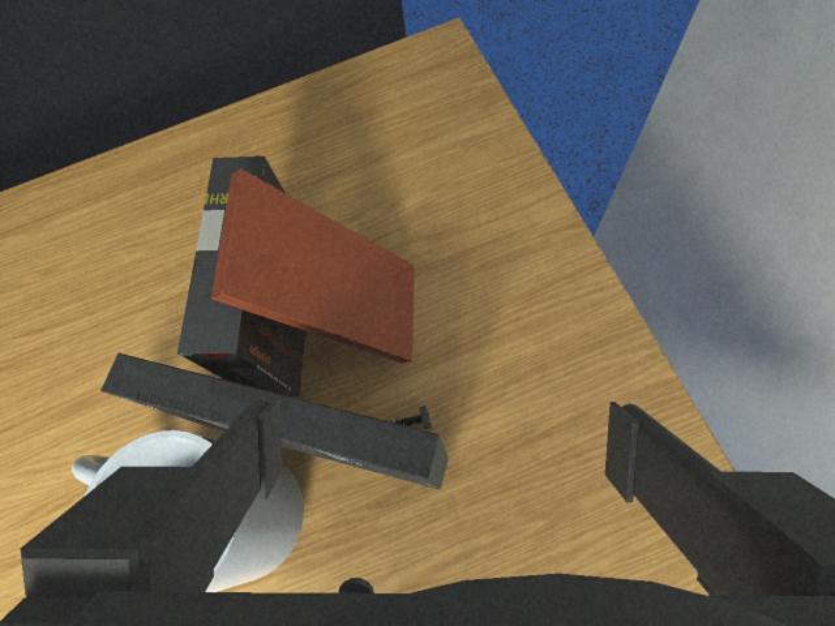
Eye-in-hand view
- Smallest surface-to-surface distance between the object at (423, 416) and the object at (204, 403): 0.3 inches
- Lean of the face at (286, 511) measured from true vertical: 0 degrees
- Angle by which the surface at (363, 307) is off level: 57 degrees
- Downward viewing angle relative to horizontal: 69 degrees
